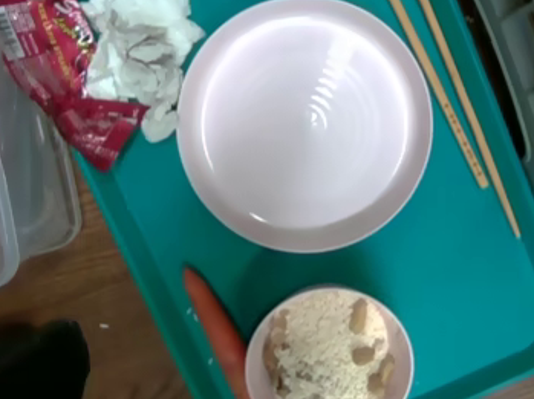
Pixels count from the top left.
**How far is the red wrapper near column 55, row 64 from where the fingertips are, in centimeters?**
Approximately 32.8cm.

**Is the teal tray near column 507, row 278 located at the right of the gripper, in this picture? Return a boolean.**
True

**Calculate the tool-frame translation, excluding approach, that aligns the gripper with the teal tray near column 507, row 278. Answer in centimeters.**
Move 14.8cm right and 18.3cm down.

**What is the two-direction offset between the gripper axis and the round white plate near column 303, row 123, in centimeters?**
The gripper should go 1.5cm left and 6.2cm down.

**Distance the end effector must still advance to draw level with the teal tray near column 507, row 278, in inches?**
Estimated 9.9in.

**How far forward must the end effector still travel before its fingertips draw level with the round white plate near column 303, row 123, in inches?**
About 11.2in along the axis.

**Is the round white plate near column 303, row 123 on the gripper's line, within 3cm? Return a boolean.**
False

